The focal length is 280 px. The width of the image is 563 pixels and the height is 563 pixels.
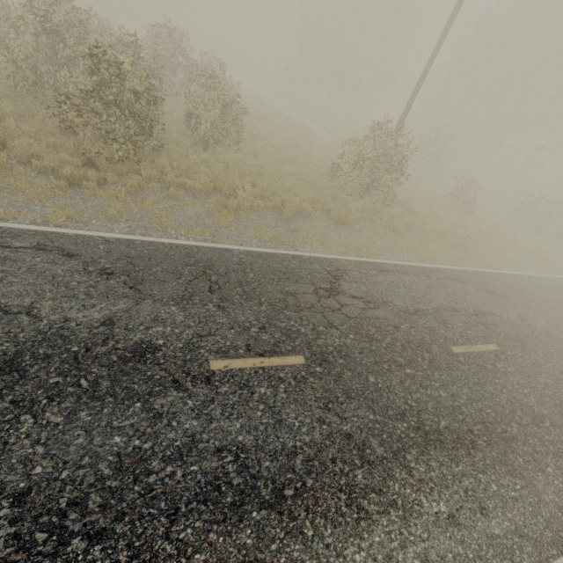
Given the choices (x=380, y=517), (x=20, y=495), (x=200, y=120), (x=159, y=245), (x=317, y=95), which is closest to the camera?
(x=20, y=495)

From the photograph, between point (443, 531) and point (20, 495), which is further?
point (443, 531)

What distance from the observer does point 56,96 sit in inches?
313

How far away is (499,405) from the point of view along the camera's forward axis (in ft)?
19.9

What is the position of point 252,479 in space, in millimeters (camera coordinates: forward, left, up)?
(3742, 380, -2637)

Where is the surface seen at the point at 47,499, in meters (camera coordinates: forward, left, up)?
(3.05, 2.53, -2.36)

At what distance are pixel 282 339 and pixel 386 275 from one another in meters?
4.77

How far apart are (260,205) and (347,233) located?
3.43 metres

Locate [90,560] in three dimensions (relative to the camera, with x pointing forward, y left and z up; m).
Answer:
(2.84, 1.93, -2.81)

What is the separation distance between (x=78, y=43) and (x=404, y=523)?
17.3 meters

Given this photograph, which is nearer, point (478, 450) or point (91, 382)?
point (91, 382)

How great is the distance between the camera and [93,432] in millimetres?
3594

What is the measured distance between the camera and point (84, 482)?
3.23 m

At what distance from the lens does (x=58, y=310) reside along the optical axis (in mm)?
4684

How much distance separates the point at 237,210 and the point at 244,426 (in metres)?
7.09

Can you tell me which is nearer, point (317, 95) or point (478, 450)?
point (478, 450)

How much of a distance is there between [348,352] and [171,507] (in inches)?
154

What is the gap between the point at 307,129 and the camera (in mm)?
22672

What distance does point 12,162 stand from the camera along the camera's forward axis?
776cm

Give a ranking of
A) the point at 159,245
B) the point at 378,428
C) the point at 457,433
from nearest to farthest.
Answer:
the point at 378,428 < the point at 457,433 < the point at 159,245

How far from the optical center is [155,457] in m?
3.59

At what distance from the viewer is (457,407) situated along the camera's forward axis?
18.6 ft

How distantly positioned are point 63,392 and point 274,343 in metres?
3.29
